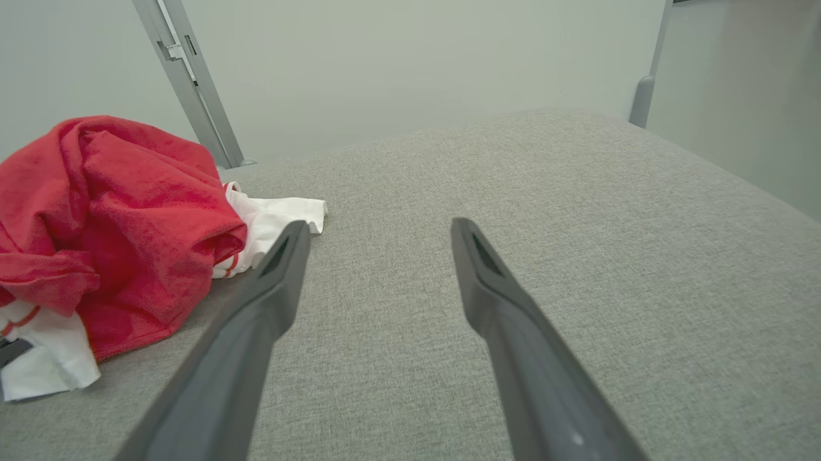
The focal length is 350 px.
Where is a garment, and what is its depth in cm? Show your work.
Location: (101, 224)
Edge pixels: (52, 129), (181, 325)
Size in the image = sqrt((181 - 52)^2 + (325 - 129)^2) = 235 px
True size ≈ 13.8 cm
Depth = focal length * true size / size in the image = 350 * 13.8 / 235 = 20.6 cm
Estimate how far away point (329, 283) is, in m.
0.241
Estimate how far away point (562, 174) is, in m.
0.306
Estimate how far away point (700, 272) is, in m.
0.205
